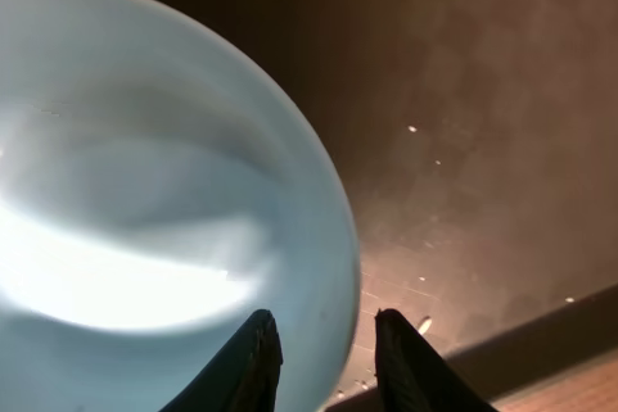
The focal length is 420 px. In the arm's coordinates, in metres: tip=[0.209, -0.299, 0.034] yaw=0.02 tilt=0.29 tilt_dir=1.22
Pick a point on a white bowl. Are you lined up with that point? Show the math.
White bowl: at (129, 211)
Where the gripper would land: (304, 268)
Gap right in the picture ≈ -0.050 m
Gap up in the picture ≈ 0.021 m
Picture right, in the arm's axes = (cos(yaw), sin(yaw)) = (cos(0.02), sin(0.02)) = (1.000, 0.020)
Picture up, in the arm's axes = (-sin(yaw), cos(yaw)) = (-0.020, 1.000)
Move = gap right × picture right + gap up × picture up = -0.050 × (1.000, 0.020) + 0.021 × (-0.020, 1.000) = (-0.050, 0.020) m
Goal = tip + move = (0.209, -0.299) + (-0.050, 0.020) = (0.159, -0.279) m
Distance to move = √((-0.050)² + 0.020²) = 0.054 m
Lined up (within 0.02 m)? 0.054 ≥ 0.02, so no
